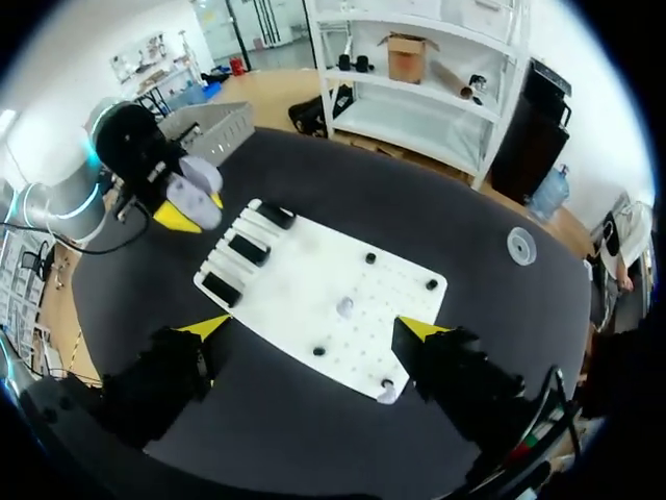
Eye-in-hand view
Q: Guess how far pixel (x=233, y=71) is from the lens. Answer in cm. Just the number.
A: 295.3
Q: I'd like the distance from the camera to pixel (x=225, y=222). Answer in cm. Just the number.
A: 32.1
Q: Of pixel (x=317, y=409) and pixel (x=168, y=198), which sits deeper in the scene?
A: pixel (x=317, y=409)
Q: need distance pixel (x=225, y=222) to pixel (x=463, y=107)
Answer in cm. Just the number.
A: 121.8
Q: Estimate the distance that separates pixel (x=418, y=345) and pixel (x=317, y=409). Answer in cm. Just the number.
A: 18.0
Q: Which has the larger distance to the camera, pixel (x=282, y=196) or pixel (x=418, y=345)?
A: pixel (x=282, y=196)
